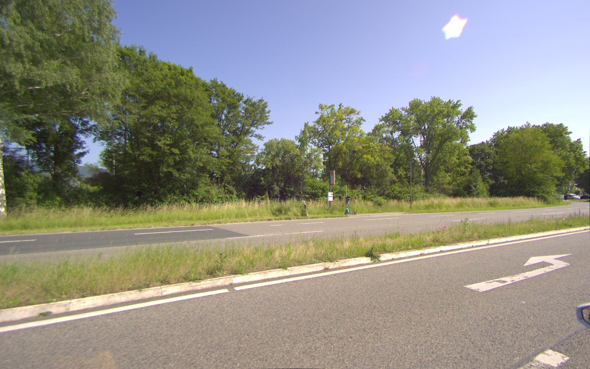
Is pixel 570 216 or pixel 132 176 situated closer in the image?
pixel 570 216

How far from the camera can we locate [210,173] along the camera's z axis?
3218cm

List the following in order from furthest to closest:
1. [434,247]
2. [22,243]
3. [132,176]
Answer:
[132,176]
[22,243]
[434,247]

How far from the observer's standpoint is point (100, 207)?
23.4 m

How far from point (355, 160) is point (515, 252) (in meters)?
34.0

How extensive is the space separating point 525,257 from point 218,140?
2404 centimetres

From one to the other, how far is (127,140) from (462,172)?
65687 mm

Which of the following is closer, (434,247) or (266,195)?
(434,247)

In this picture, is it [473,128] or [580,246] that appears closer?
[580,246]

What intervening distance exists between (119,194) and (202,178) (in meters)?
7.00

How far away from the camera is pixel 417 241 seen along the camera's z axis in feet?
24.5

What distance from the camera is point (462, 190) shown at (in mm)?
53355

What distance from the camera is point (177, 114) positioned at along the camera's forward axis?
24.3 m

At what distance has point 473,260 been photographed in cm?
626

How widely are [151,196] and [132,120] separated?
6211 millimetres

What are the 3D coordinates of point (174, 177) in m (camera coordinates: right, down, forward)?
(-10.62, -0.74, 26.17)

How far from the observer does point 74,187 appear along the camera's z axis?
77.9 ft

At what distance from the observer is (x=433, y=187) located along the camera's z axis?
49612 mm

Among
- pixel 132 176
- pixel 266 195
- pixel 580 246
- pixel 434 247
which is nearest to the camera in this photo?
pixel 434 247

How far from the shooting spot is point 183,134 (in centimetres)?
2458

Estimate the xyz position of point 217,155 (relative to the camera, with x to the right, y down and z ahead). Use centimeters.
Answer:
(-856, -320, 3237)

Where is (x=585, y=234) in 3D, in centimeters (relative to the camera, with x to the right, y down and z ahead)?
(940, 150, 987)

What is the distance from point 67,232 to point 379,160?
3571cm
